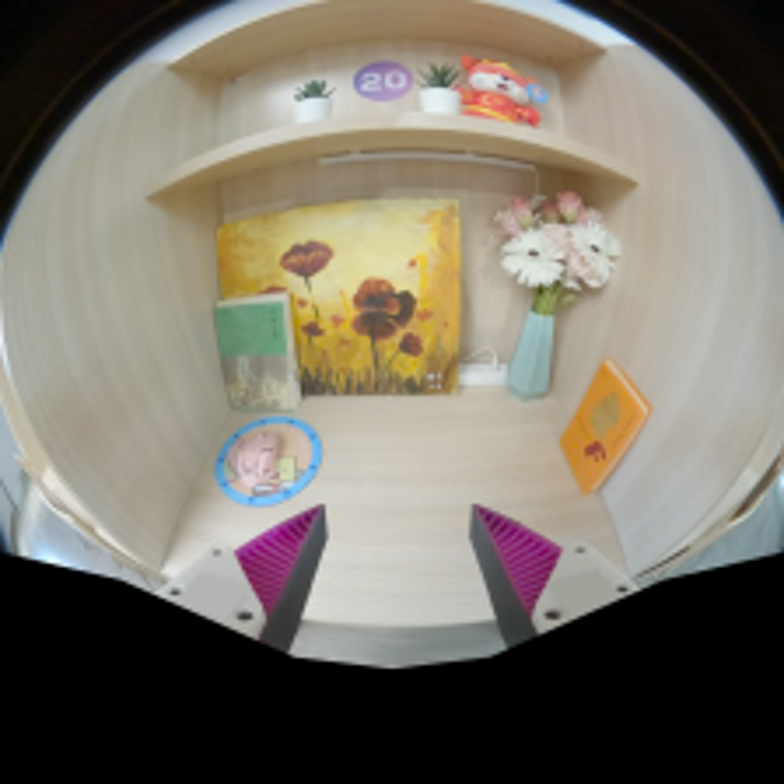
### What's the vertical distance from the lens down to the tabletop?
It's 414 millimeters up.

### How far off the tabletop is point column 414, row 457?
Its height is 0 millimeters.

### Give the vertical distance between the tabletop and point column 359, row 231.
Its height is 336 millimeters.

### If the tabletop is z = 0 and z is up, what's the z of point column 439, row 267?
Its height is 265 millimeters.

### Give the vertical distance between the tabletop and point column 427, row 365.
Its height is 74 millimeters.

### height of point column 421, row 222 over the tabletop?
Its height is 350 millimeters.

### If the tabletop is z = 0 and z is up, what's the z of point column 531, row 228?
Its height is 360 millimeters.

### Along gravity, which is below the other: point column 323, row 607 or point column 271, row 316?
It's point column 323, row 607.

